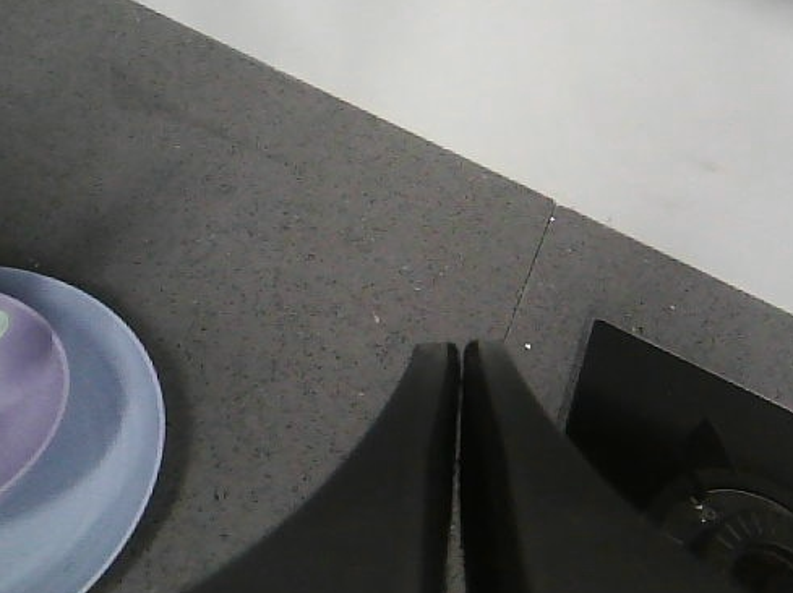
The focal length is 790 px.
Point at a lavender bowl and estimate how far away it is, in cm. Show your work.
Location: (8, 396)
Endpoints: (8, 297), (8, 486)
Span in the image = 486 − 297 = 189 px
Real span ≈ 9.9 cm
Depth = focal length × real span / span in the image = 790 × 9.9 / 189 = 41.4 cm
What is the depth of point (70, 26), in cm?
65.5
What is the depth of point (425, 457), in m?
0.082
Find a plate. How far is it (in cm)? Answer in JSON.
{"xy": [28, 554], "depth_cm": 40.2}
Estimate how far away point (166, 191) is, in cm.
57.9
